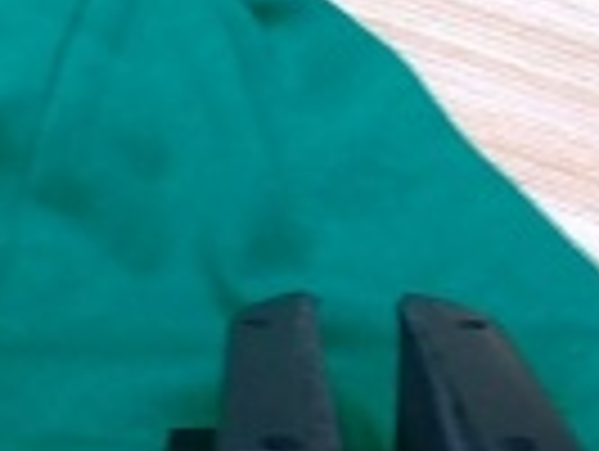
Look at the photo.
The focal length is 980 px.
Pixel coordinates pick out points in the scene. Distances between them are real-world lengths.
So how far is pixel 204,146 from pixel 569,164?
about 0.060 m
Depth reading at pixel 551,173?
about 0.159 m
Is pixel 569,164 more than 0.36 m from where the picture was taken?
no
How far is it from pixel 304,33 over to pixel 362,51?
about 0.010 m
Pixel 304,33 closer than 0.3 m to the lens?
yes
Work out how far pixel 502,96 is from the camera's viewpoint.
about 0.167 m
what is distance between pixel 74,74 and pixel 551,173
about 0.076 m
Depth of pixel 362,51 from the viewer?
about 0.165 m
